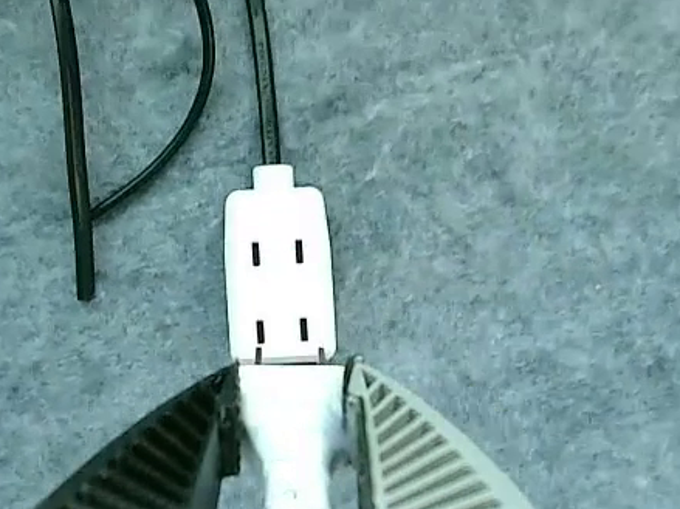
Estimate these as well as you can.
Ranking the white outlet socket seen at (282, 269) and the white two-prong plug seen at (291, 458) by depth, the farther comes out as the white outlet socket.
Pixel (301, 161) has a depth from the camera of 21 cm.
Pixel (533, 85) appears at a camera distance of 21 cm.
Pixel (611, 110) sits 22 cm from the camera.
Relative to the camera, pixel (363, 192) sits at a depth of 21 cm.
